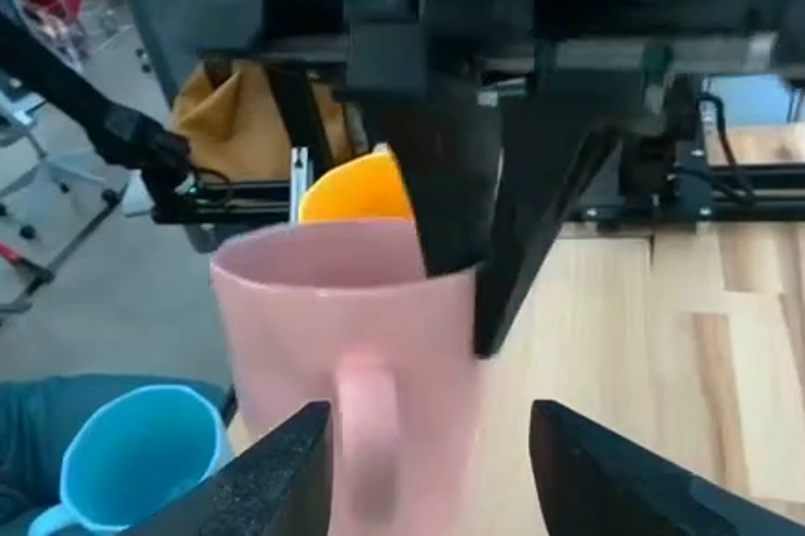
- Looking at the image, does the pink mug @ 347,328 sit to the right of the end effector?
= no
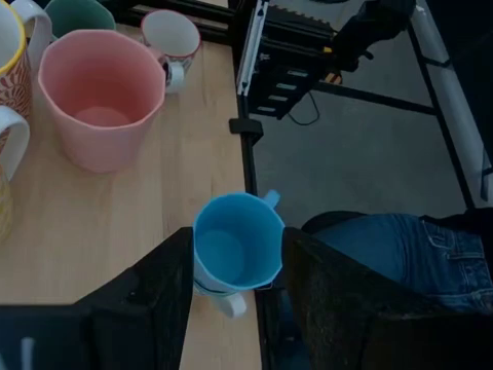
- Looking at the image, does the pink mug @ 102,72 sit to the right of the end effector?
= no
